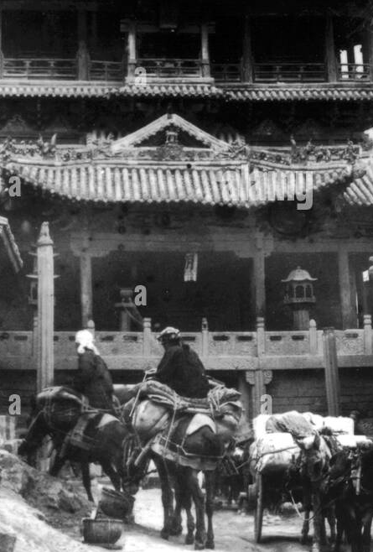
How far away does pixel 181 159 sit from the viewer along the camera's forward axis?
2386 cm

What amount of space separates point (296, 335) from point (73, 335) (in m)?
4.22

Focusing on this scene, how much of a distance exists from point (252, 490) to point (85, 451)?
3.33 m

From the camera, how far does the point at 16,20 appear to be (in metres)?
31.4

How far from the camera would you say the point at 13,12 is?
3131 cm

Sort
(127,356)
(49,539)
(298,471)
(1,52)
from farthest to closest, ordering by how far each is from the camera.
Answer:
(1,52) > (127,356) > (298,471) > (49,539)

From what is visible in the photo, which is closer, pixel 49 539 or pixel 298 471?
pixel 49 539

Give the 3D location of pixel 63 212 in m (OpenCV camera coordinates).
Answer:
(-2.37, -1.23, 22.75)

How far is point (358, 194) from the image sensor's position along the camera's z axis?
25.7 meters

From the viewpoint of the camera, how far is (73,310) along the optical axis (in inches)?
903

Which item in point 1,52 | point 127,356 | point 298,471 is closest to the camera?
point 298,471

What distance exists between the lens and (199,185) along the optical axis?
2322 cm

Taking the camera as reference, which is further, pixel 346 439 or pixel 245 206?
pixel 245 206

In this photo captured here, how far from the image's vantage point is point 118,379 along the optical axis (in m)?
21.1

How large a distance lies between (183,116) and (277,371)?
9.64 metres

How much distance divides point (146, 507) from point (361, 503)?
4027 mm

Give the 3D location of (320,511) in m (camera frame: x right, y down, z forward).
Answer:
(1.57, 2.75, 13.70)

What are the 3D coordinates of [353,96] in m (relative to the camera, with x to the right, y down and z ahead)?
(4.37, -4.72, 30.27)

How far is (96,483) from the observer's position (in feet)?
55.0

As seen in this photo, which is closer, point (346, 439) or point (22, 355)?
point (346, 439)

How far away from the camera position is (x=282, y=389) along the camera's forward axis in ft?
73.0

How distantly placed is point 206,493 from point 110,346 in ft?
27.9

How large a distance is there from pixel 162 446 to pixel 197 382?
0.80 metres
